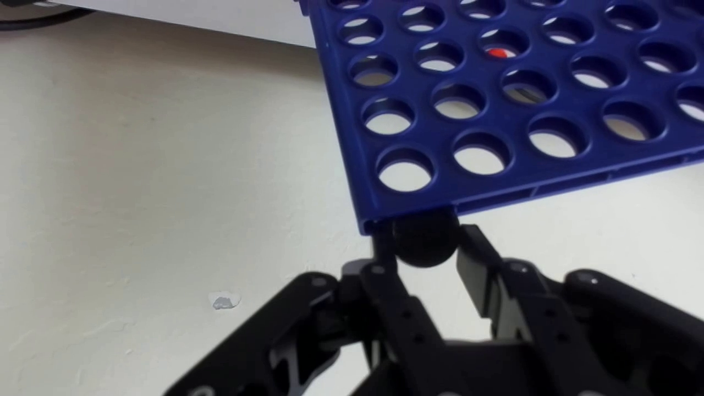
The camera is separated from the spot at (628, 124) by 18.9cm.
The spot at (256, 69) is at a depth of 38.7cm.
The distance of the spot at (202, 70) from the spot at (256, 69) is about 4.9cm.
The camera sees the spot at (317, 100) at a depth of 39.5cm.
The range from the camera to the spot at (106, 180) is 28.6cm.
The segment joining the spot at (135, 251) and the spot at (106, 180) has a length of 5.9cm.
Going straight from the spot at (216, 238) to the spot at (628, 124) covers 25.8cm.
